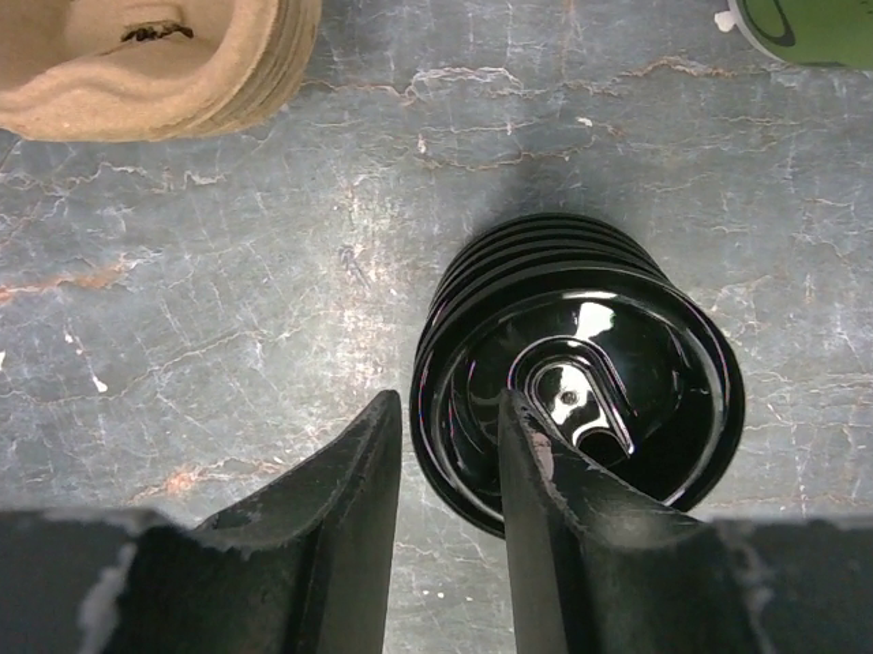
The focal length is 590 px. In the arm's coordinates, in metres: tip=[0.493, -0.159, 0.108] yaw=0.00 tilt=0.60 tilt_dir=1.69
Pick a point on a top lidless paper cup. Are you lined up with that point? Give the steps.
Top lidless paper cup: at (813, 33)
Where the gripper would land if lowered vertically: (450, 389)
Offset right in the picture ≈ 0.092 m
Offset up in the picture ≈ 0.090 m
Picture right, in the arm's axes = (cos(yaw), sin(yaw)) = (cos(0.00), sin(0.00)) = (1.000, 0.000)
Picture up, in the arm's axes = (-sin(yaw), cos(yaw)) = (0.000, 1.000)
Move = offset right × picture right + offset up × picture up = 0.092 × (1.000, 0.000) + 0.090 × (0.000, 1.000) = (0.092, 0.090) m
New position = tip + move = (0.493, -0.159) + (0.092, 0.090) = (0.585, -0.069) m
Length of the move = √(0.092² + 0.090²) = 0.129 m
Lined up (within 0.02 m)? 0.129 ≥ 0.02, so no
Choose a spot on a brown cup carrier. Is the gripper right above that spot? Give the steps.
Brown cup carrier: at (53, 74)
Where the gripper would land if lowered vertically: (450, 389)
Offset right in the picture ≈ -0.098 m
Offset up in the picture ≈ 0.080 m
Picture right, in the arm's axes = (cos(yaw), sin(yaw)) = (cos(0.00), sin(0.00)) = (1.000, 0.000)
Picture up, in the arm's axes = (-sin(yaw), cos(yaw)) = (0.000, 1.000)
Move = offset right × picture right + offset up × picture up = -0.098 × (1.000, 0.000) + 0.080 × (0.000, 1.000) = (-0.098, 0.080) m
New position = tip + move = (0.493, -0.159) + (-0.098, 0.080) = (0.395, -0.079) m
Length of the move = √((-0.098)² + 0.080²) = 0.127 m
Lined up (within 0.02 m)? 0.127 ≥ 0.02, so no
